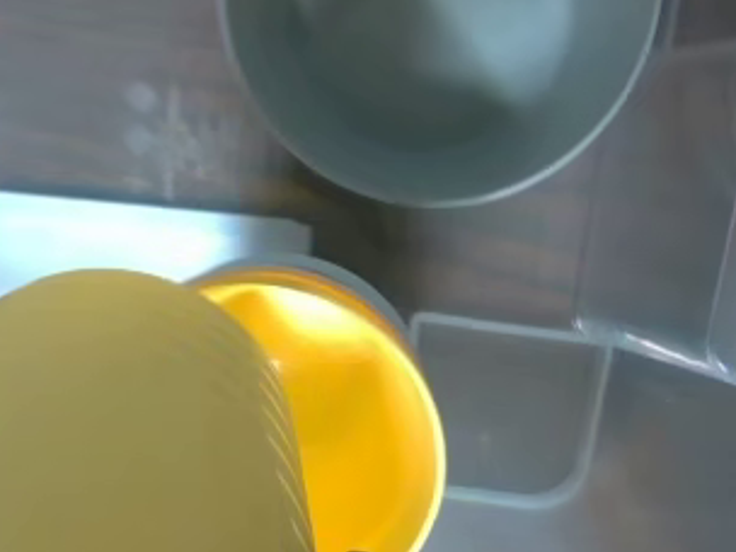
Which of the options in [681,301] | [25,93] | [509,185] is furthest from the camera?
[681,301]

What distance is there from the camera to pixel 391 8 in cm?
27.1

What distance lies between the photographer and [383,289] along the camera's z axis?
30.0 centimetres

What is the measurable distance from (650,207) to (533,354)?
6.9cm

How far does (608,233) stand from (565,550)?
127 millimetres

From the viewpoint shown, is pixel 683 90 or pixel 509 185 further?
pixel 683 90

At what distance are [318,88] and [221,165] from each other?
0.164 feet

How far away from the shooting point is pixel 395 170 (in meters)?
0.252

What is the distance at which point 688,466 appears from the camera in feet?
1.030

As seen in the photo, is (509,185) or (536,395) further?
(536,395)

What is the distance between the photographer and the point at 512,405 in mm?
307

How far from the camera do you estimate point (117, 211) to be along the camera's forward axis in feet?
0.952

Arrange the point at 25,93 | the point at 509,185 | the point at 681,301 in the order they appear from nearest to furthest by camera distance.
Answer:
1. the point at 509,185
2. the point at 25,93
3. the point at 681,301

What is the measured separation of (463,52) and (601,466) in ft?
0.546

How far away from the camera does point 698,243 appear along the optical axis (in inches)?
11.96

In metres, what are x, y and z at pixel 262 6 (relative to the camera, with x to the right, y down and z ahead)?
(-0.032, -0.082, 0.243)

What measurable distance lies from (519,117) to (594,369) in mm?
104

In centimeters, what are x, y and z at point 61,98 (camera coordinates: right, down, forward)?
(-11.3, -6.5, 28.7)

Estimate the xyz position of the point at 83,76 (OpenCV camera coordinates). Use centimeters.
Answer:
(-10.5, -7.3, 28.6)

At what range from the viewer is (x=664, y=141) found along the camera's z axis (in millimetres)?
299

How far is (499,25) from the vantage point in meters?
0.270

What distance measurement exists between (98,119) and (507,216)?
6.13 inches

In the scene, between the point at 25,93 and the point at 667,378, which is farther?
the point at 667,378
